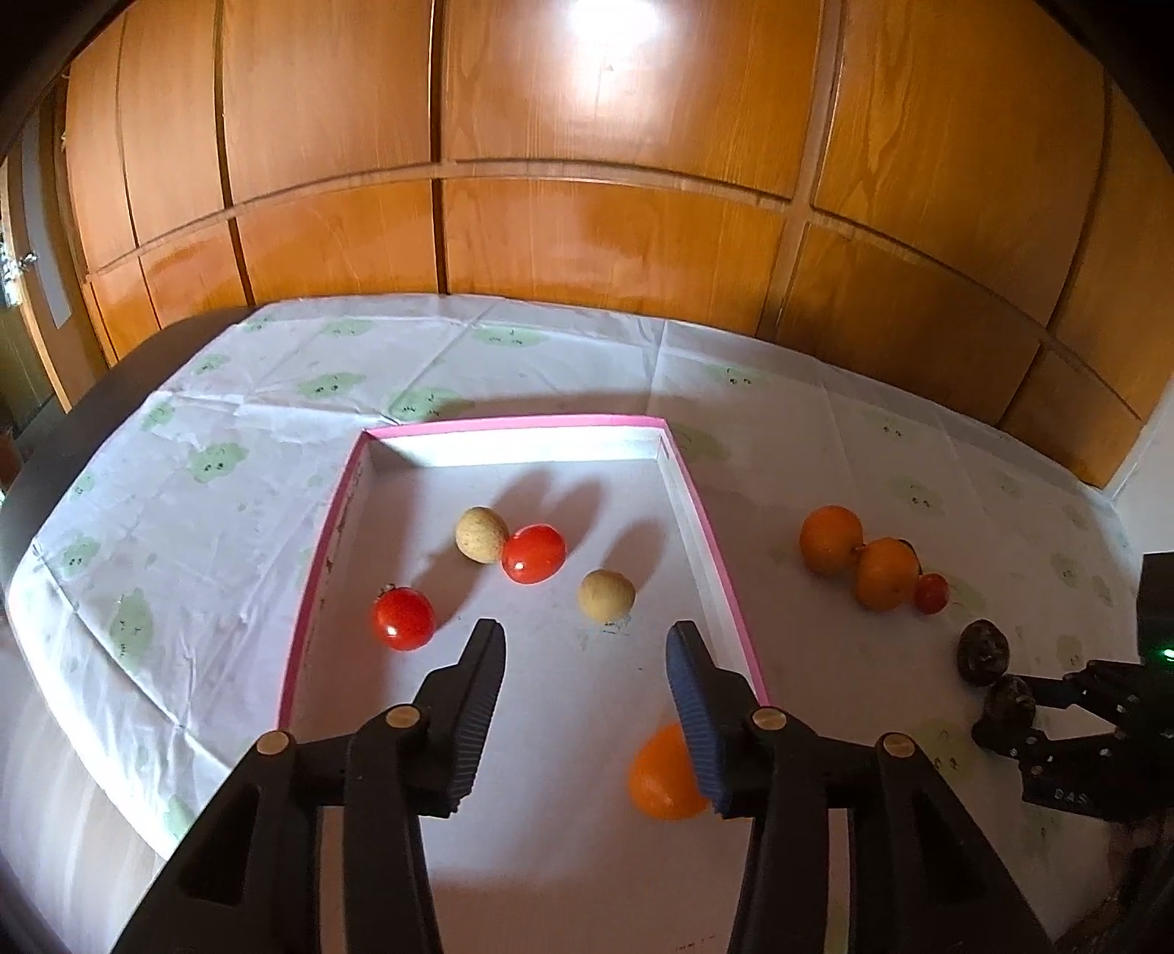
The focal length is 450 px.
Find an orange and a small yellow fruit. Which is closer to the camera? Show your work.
Orange: at (662, 783), depth ~ 13.1 cm
Small yellow fruit: at (483, 531), depth ~ 20.8 cm
Comparison: 13.1 < 20.8
Answer: orange
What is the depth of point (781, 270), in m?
0.390
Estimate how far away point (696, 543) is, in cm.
21.9
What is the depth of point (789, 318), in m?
0.425
